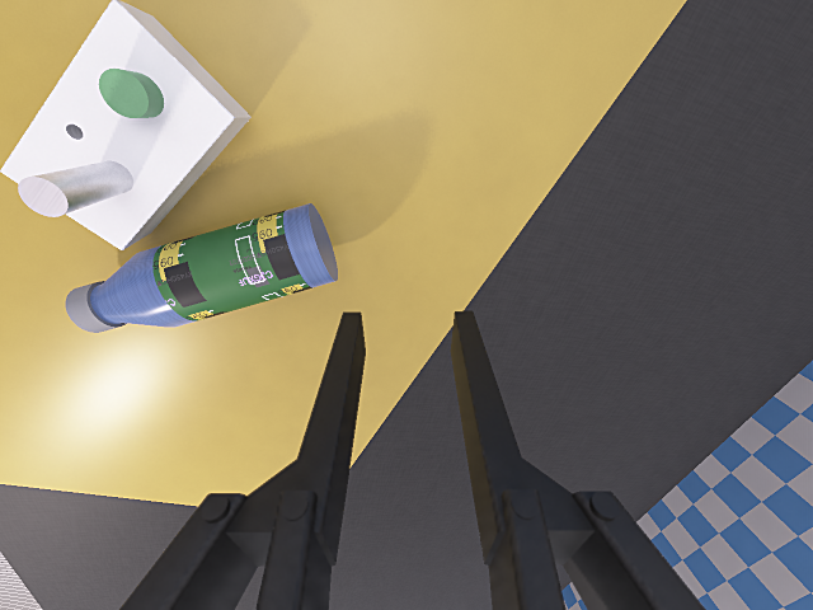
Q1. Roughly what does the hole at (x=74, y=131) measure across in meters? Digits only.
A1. 0.007

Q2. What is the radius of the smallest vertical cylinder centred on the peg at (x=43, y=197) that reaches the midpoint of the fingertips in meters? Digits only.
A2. 0.140

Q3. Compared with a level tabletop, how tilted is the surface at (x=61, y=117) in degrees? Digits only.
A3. 1

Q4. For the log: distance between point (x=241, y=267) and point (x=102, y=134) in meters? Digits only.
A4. 0.084

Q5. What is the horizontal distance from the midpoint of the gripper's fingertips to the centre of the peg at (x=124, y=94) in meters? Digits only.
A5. 0.133

